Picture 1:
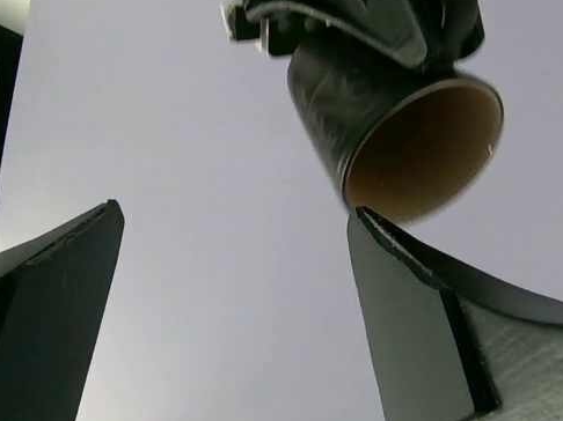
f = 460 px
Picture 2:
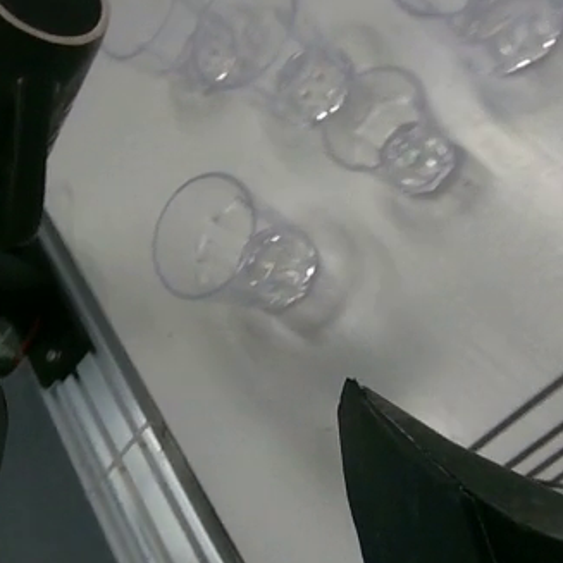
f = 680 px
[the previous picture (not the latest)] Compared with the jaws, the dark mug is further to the right in the image.
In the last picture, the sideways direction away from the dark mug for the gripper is right.
